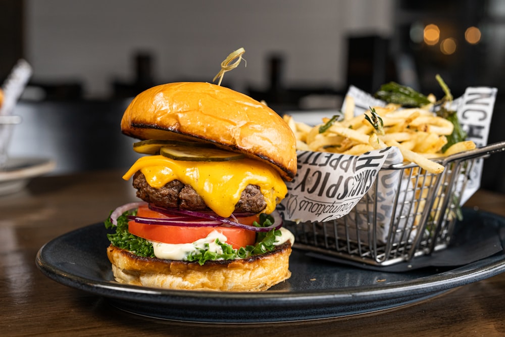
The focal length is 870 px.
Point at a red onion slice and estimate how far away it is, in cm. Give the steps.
Location: (222, 220)
Edge pixels: (150, 207), (281, 226)
Span in the image = sqrt((281 - 150)**2 + (226 - 207)**2) = 132 px
Real span ~ 8.3 cm
Distance = focal length * real span / span in the image = 870 * 8.3 / 132 = 54.7 cm
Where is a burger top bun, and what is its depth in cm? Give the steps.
Location: (212, 121)
Edge pixels: (132, 101), (295, 142)
Span in the image = sqrt((295 - 132)**2 + (142 - 101)**2) = 168 px
Real span ~ 10.2 cm
Distance = focal length * real span / span in the image = 870 * 10.2 / 168 = 52.8 cm
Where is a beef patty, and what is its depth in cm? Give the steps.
Location: (191, 196)
Edge pixels: (133, 186), (265, 203)
Span in the image = sqrt((265 - 133)**2 + (203 - 186)**2) = 133 px
Real span ~ 8.2 cm
Distance = focal length * real span / span in the image = 870 * 8.2 / 133 = 53.6 cm
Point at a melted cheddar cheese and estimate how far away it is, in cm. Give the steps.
Location: (213, 179)
Edge pixels: (130, 169), (286, 190)
Span in the image = sqrt((286 - 130)**2 + (190 - 169)**2) = 157 px
Real span ~ 9.6 cm
Distance = focal length * real span / span in the image = 870 * 9.6 / 157 = 53.2 cm
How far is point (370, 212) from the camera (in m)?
0.586
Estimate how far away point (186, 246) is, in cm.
52.1
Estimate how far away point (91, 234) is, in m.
0.604
